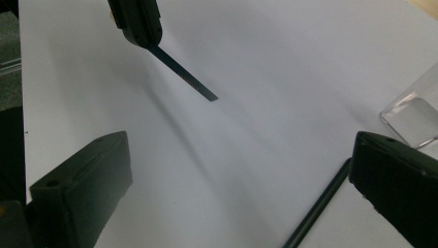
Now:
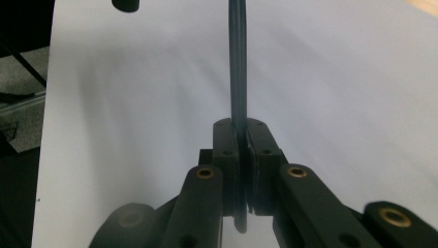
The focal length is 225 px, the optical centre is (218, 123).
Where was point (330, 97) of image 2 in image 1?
[280, 49]
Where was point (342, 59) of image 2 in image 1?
[295, 18]
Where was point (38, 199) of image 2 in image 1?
[26, 132]
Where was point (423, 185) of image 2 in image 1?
[341, 113]
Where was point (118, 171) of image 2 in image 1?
[96, 108]
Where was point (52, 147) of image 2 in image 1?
[33, 91]
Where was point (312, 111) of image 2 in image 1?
[264, 60]
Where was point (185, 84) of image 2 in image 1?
hidden
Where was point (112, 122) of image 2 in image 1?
[88, 70]
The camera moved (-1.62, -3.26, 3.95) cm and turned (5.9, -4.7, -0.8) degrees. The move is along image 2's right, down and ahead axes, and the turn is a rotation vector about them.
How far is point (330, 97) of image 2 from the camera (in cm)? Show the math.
Same point in image 1: (280, 49)
Lens distortion: small
With the camera's turn undone = (280, 49) rotated by (-5.9, 4.7, 0.8) degrees = (299, 73)
Parallax in x = 299 - 330 = -31 px
Pixels from centre = 299 - 218 = 81 px
Depth = (focal length * move right - pixels from centre * move ahead) / parallax = (225 * (-1.62) - 81 * 3.95) / (-31) = (-364.5 - 319.95) / (-31) = -684.45 / (-31) = 22.1 cm
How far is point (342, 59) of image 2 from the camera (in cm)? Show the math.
Same point in image 1: (295, 18)
Lens distortion: small
With the camera's turn undone = (295, 18) rotated by (-5.9, 4.7, 0.8) degrees = (314, 43)
Parallax in x = 314 - 342 = -28 px
Pixels from centre = 314 - 218 = 96 px
Depth = (focal length * move right - pixels from centre * move ahead) / parallax = (225 * (-1.62) - 96 * 3.95) / (-28) = (-364.5 - 379.2) / (-28) = -743.7 / (-28) = 26.6 cm
